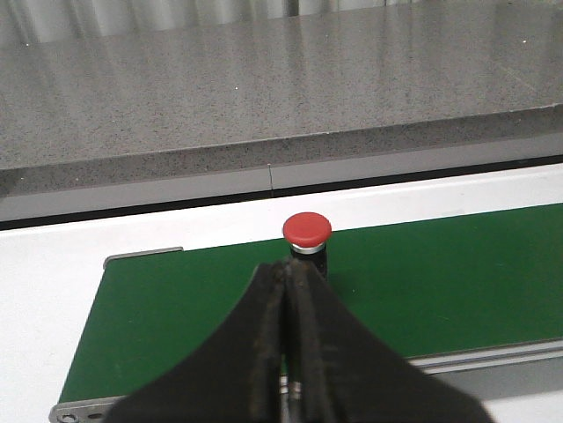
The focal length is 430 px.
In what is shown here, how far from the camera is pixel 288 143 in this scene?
1.858 feet

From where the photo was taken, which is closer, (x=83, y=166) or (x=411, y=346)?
(x=411, y=346)

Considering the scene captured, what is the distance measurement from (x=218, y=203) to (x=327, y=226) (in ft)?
1.11

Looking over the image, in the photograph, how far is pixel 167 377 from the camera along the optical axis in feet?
0.21

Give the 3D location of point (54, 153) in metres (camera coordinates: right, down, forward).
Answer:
(-0.302, -0.050, 0.576)

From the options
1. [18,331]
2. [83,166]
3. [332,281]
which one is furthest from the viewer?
[83,166]

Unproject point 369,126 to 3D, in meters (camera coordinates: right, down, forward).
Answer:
(0.114, -0.086, 0.566)

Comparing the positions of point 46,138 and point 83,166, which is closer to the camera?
point 83,166

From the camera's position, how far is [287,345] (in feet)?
0.35

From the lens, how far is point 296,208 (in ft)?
1.95

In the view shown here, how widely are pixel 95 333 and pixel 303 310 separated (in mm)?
332

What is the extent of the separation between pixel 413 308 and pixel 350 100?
362mm

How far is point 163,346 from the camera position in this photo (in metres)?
0.35

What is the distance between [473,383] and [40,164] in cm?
54.4

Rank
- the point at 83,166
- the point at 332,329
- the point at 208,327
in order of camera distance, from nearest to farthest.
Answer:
the point at 332,329 → the point at 208,327 → the point at 83,166

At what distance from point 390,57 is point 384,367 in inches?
30.43

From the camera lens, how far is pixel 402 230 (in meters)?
0.43

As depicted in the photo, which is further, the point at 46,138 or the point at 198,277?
the point at 46,138

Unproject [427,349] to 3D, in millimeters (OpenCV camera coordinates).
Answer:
(108, 117, 322)

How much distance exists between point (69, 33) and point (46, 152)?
25.00 inches

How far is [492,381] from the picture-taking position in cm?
36.8

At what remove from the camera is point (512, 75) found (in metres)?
0.66

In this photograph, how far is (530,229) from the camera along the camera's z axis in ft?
1.37
